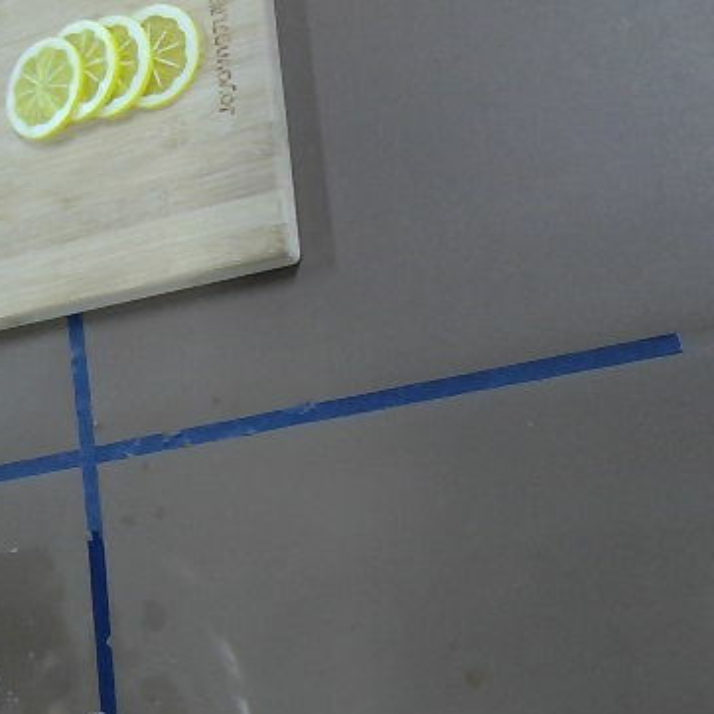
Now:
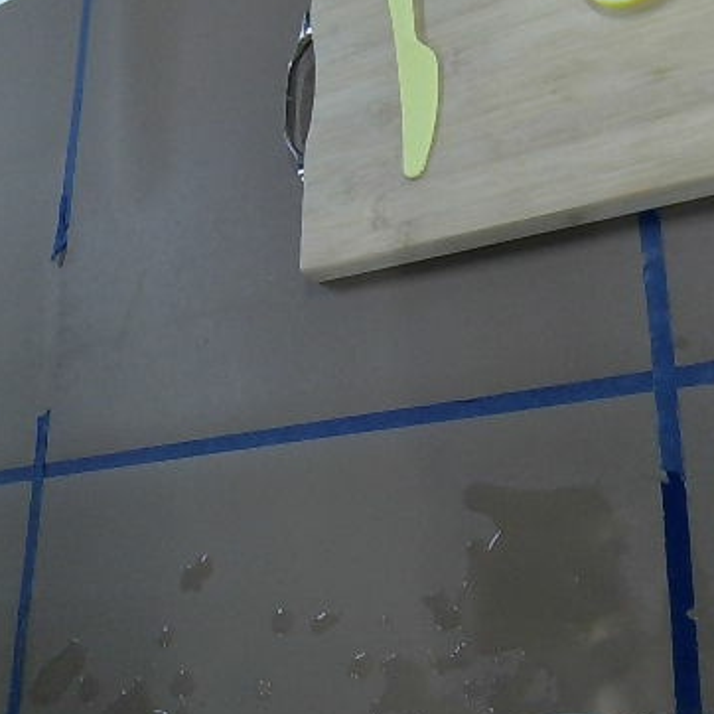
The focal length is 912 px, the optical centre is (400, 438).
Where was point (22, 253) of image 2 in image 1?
out of view
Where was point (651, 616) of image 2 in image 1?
[83, 646]
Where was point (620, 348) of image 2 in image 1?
[56, 430]
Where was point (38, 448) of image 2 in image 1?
out of view
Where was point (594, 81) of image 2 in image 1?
[21, 204]
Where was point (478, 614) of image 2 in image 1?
out of view
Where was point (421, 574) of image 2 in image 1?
out of view
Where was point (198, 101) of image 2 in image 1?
out of view
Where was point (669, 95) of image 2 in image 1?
[74, 222]
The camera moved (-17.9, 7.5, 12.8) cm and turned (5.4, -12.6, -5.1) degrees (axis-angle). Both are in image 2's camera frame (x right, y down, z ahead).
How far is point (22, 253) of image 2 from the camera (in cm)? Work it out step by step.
Match in image 1: out of view, so can't triangulate
Estimated depth ≈ 64.9 cm
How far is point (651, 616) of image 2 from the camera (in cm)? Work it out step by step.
Match in image 1: (83, 646)
Lens distortion: small
With the camera's turn undone = (83, 646) rotated by (-5.4, 12.6, 5.1) degrees = (270, 706)
Parallax in x = 270 − 651 = -381 px
Pixels from centre = 270 − 400 = -130 px
Depth = (focal length × move right − pixels from centre × move ahead) / parallax = (912 × (-17.9) − (-130) × 12.8) / (-381) = (-16324.8 − (-1664)) / (-381) = -14660.8 / (-381) = 38.5 cm
